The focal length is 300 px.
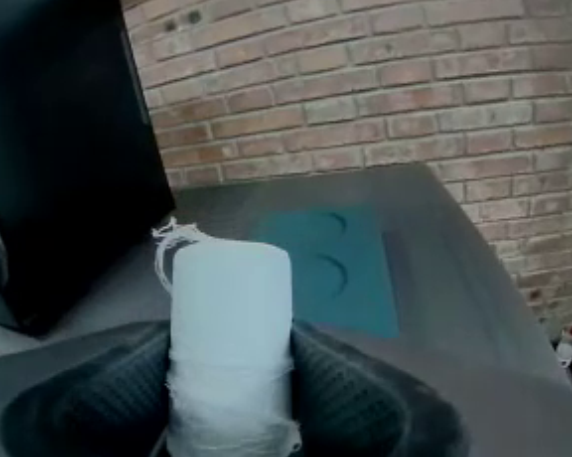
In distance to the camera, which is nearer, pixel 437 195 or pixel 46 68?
pixel 46 68

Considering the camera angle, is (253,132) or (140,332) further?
(253,132)

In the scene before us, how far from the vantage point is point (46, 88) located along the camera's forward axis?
302mm

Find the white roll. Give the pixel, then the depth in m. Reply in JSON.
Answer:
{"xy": [231, 306], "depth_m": 0.089}

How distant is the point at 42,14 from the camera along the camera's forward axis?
0.268 metres

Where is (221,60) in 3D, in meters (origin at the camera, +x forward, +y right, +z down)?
(0.643, -0.150, -0.406)

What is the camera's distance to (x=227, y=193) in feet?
2.369

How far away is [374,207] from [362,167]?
213mm

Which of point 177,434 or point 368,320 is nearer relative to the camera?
point 177,434

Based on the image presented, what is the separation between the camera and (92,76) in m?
0.377

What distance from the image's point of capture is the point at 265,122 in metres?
0.703

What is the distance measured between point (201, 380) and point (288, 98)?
68.0 cm

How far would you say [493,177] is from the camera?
26.50 inches

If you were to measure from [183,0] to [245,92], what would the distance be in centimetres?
28.8

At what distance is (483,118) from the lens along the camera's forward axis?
2.013 feet

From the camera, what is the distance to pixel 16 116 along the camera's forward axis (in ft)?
0.874

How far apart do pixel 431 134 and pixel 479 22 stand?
272mm

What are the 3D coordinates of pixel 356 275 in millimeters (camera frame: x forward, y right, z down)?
(274, 63, 42)
